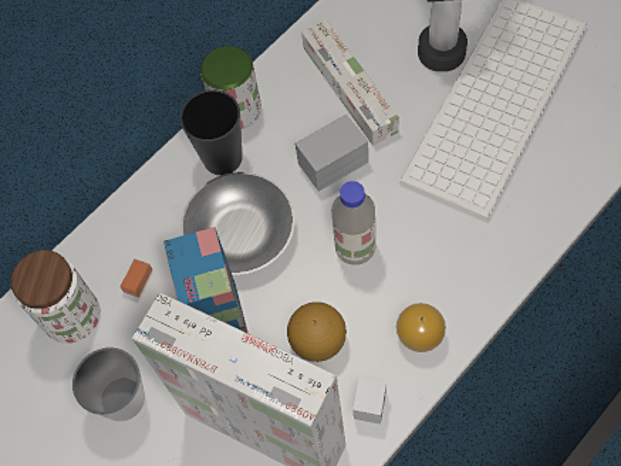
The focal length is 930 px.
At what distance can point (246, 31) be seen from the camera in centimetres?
254.2

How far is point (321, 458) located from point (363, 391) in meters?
0.14

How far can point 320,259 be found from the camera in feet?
4.11

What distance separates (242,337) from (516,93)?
2.079 feet

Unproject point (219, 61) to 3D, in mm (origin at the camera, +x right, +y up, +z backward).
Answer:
(-125, 236, -1273)

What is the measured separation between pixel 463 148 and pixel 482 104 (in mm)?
80

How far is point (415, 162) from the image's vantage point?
1292 millimetres

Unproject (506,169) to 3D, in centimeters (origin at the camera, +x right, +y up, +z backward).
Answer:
(26.8, 8.7, -127.8)

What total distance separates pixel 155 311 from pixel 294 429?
0.592ft

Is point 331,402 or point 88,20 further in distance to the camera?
point 88,20

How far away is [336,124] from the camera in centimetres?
127.7

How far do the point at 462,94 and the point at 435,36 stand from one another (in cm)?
9.1

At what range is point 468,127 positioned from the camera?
130.8cm

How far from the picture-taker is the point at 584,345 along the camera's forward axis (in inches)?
82.34

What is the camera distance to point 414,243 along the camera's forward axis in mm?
1254

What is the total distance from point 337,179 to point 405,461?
36.12 inches

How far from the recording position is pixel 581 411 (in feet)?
6.66

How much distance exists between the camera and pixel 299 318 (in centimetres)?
114.9

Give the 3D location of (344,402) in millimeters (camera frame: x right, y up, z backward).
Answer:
(43, -212, -1165)
